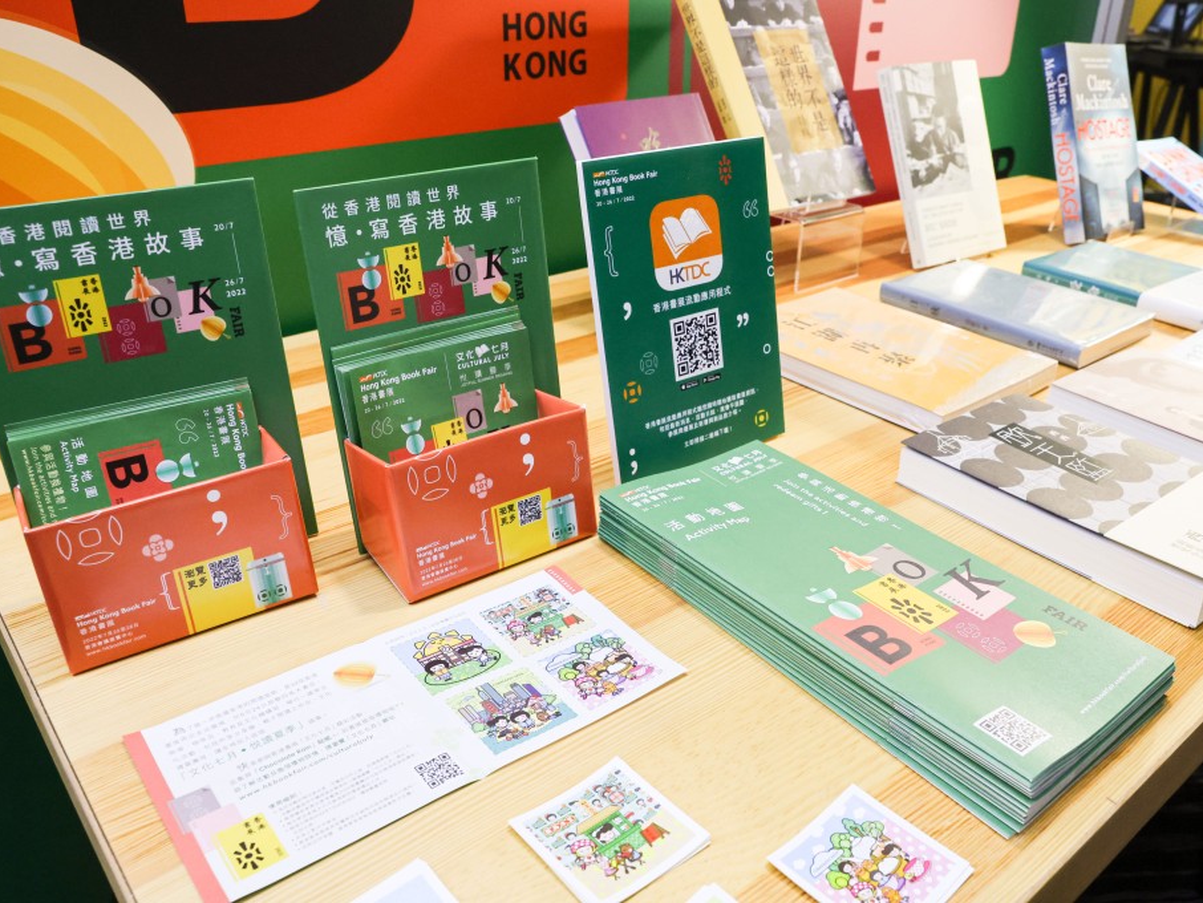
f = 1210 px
Say the depth of the orange cardboard holder box located at (173, 561). Report lengths in m.
=> 0.556
Checking: how far is the blue book cover located at (1019, 311) from my camera right now in m?
=> 0.855
For this image, is the white book cover located at (943, 160) less than 2 m away from the camera?
=> yes
Along the optical axis, what's the offset from the point at (1056, 733) to the clear acrylic book stand located at (817, 245) in m?
=> 0.527
Roughly how far is the white book cover located at (943, 160) from the clear acrylic book stand located at (817, 245) in the actual scene in m?
=> 0.122
So how far away from us is the point at (842, 424) in this picture in m?
=> 0.752
